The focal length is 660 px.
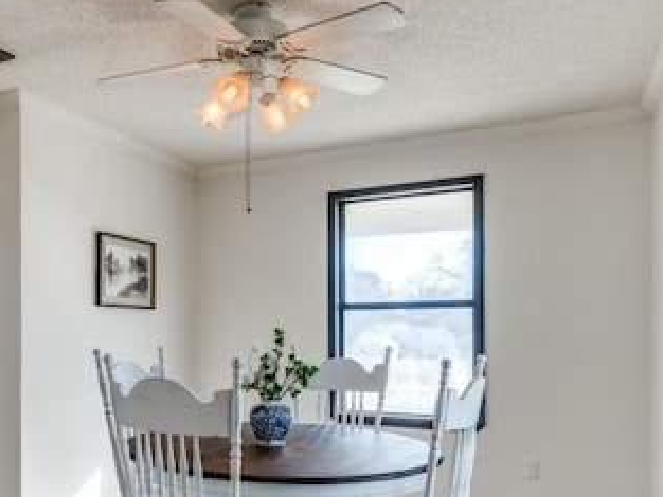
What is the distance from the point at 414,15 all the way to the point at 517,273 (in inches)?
76.2

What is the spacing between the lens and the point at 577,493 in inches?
157

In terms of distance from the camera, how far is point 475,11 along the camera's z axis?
287 centimetres

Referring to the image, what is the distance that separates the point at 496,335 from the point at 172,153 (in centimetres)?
246

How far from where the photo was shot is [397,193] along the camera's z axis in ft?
15.0

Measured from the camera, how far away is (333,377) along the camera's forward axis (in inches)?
135

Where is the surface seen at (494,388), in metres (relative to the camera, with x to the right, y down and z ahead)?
(0.97, 0.87, 4.22)

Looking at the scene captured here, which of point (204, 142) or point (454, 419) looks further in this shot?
point (204, 142)

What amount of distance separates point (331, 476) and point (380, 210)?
284 centimetres

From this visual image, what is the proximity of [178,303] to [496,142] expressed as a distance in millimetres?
2354

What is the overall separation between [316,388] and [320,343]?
1162mm

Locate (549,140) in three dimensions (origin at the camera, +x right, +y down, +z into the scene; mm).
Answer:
(1241, -608, 4300)

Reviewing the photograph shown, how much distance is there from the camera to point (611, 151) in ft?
13.7

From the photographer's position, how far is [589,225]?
4.16m

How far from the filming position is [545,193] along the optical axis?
4.27 meters

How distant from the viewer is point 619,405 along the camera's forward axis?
3.99 metres

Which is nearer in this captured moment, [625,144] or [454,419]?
[454,419]

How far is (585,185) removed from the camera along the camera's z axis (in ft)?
13.8

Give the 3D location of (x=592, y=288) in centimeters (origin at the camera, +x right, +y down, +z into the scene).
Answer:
(145, 26, 412)

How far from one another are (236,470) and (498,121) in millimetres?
3088

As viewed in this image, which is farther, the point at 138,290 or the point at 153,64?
the point at 138,290

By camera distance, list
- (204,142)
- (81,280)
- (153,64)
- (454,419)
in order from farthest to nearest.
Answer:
1. (204,142)
2. (81,280)
3. (153,64)
4. (454,419)

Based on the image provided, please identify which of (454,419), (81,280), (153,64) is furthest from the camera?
(81,280)
